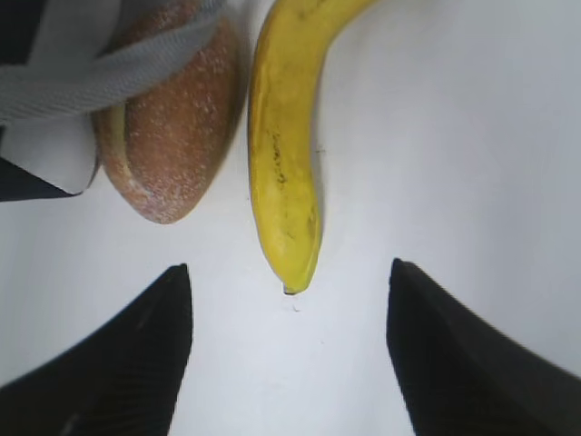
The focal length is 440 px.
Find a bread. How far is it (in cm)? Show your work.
Pixel: (162, 141)
Edges: (113, 184), (239, 90)
Apparent span = √((239 − 113)² + (184 − 90)²) = 157 px
Physical span ≈ 8.1 cm
Distance = focal length × physical span / apparent span = 440 × 8.1 / 157 = 22.7 cm
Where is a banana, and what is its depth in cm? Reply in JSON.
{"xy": [300, 32], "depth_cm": 21.4}
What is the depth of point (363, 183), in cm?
25.8
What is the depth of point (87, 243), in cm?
28.4
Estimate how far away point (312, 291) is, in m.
0.27
